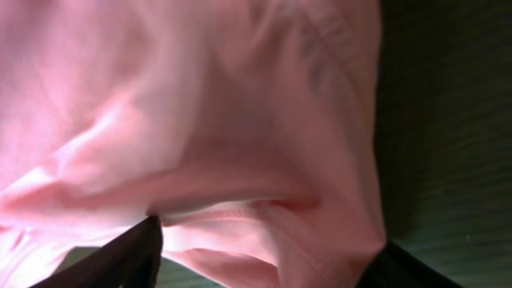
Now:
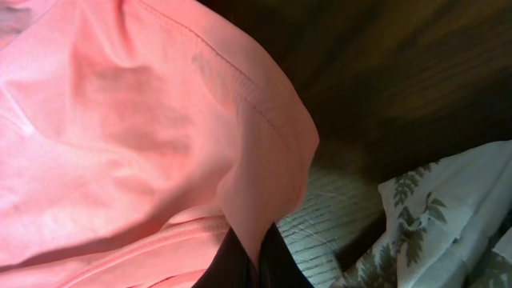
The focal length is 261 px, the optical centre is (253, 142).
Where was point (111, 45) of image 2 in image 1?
out of view
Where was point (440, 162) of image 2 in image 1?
out of view
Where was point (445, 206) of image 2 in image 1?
out of view
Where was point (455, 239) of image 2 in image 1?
out of view
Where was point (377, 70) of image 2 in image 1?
out of view
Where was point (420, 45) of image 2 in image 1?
out of view
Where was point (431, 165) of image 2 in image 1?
out of view
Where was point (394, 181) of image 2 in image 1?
out of view
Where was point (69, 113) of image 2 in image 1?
out of view
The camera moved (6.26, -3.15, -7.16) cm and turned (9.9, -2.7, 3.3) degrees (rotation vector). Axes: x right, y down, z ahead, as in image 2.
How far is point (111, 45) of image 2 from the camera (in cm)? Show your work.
In image 1: out of view, so can't triangulate
Depth by eye ≈ 15.8 cm
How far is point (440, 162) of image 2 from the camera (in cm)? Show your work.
In image 1: out of view, so can't triangulate
Depth by eye ≈ 11.4 cm
